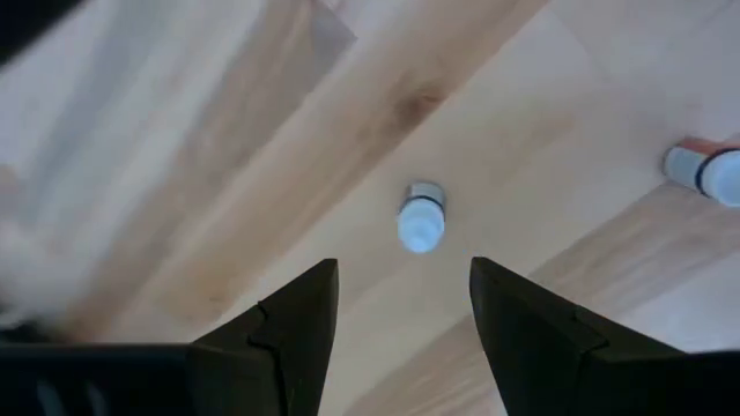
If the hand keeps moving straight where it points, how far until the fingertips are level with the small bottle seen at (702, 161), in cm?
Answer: Depth-wise, along the approach, the small bottle seen at (702, 161) lies in front of the fingers by 3.7 cm.
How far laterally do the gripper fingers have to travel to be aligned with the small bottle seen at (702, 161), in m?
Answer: The TCP must translate sideways to align with the small bottle seen at (702, 161), by 0.109 m to the right.
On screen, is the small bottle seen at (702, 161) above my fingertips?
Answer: Yes.
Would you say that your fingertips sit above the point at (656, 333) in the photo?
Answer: Yes.
